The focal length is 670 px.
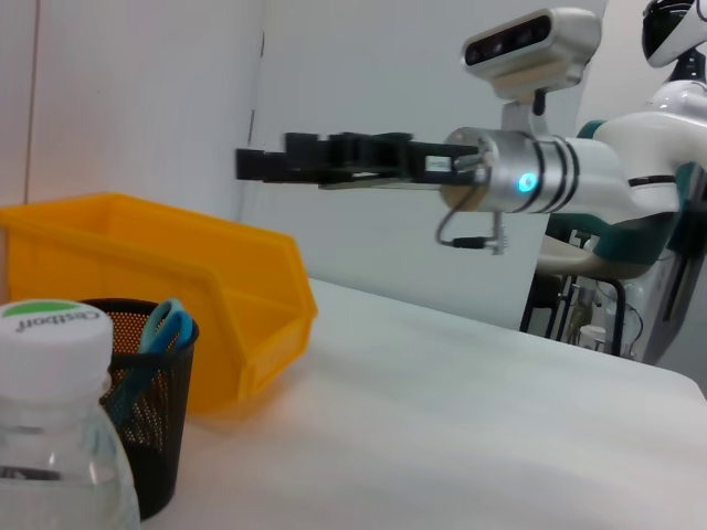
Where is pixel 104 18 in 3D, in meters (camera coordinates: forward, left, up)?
(0.556, 0.197, 0.205)

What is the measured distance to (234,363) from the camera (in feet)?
1.525

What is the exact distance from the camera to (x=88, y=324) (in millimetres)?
184

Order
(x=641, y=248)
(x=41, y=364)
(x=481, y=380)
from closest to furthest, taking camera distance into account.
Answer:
(x=41, y=364)
(x=481, y=380)
(x=641, y=248)

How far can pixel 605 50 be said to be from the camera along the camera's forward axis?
2.335m

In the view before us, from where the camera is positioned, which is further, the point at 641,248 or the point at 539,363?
the point at 641,248

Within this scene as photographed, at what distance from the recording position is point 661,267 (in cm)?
187.6

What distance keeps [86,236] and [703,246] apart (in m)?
1.740

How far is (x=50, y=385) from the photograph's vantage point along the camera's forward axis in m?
0.173

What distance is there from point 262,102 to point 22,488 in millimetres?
745

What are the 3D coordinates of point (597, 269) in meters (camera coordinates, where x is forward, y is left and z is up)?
(1.374, -0.510, -0.004)

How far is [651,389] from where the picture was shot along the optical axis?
71.8 centimetres

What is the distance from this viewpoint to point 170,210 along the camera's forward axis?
1.961ft

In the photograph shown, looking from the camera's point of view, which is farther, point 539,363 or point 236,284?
point 539,363

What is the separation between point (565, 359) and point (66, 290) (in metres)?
0.529

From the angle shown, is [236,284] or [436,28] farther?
[436,28]

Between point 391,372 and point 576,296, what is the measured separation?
1952 millimetres

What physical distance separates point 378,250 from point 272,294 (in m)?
0.316

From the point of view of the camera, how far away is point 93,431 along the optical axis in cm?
19.1

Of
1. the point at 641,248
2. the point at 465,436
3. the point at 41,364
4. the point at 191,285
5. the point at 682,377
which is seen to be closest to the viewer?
the point at 41,364

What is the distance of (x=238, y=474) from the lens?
43.8 cm

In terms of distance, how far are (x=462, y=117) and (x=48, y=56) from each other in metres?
0.473

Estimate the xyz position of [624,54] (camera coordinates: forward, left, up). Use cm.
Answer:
(229.2, -94.0, 72.0)
